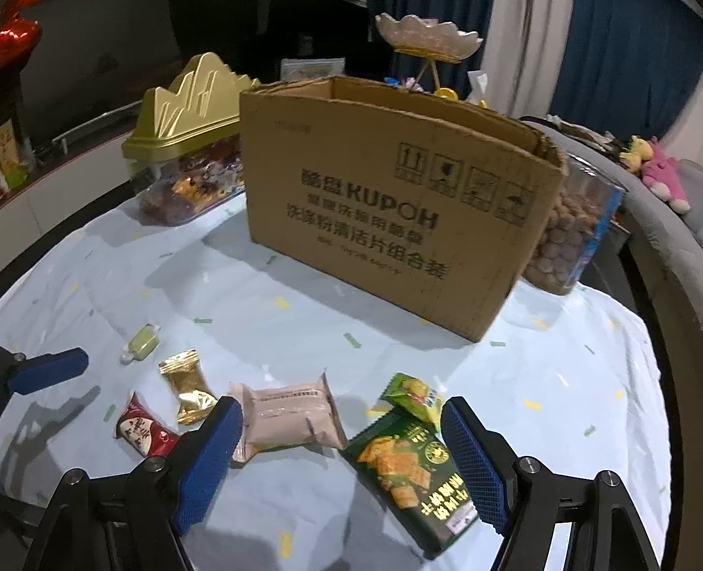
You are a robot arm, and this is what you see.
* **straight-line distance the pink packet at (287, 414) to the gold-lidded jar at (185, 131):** 0.294m
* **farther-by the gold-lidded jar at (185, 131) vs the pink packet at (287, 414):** 0.117m
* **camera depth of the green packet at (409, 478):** 0.143m
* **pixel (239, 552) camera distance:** 0.109m
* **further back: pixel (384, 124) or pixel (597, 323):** pixel (597, 323)
